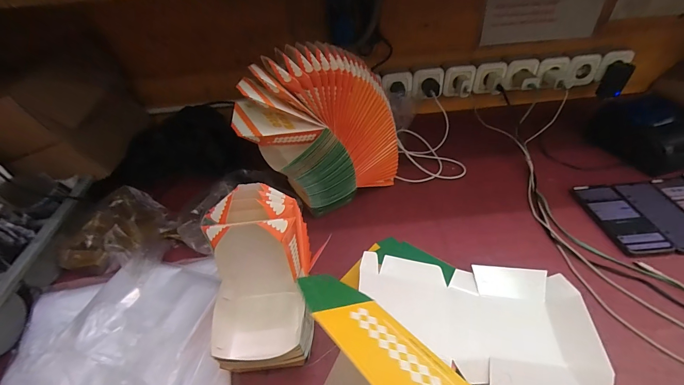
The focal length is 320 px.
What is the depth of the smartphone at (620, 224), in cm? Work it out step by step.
Edge pixels: (570, 190), (683, 252)
Actual size parallel to the image plane ≈ 23.8 cm
Apparent size = √((683 − 570)² + (252 − 190)²) = 129 px
Depth = focal length × actual size ÷ apparent size = 320 × 23.8 ÷ 129 = 59.0 cm
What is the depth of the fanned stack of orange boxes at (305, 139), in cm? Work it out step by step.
Edge pixels: (261, 57), (384, 187)
Actual size parallel to the image plane ≈ 32.8 cm
Apparent size = √((384 − 261)² + (187 − 57)²) = 179 px
Depth = focal length × actual size ÷ apparent size = 320 × 32.8 ÷ 179 = 58.6 cm
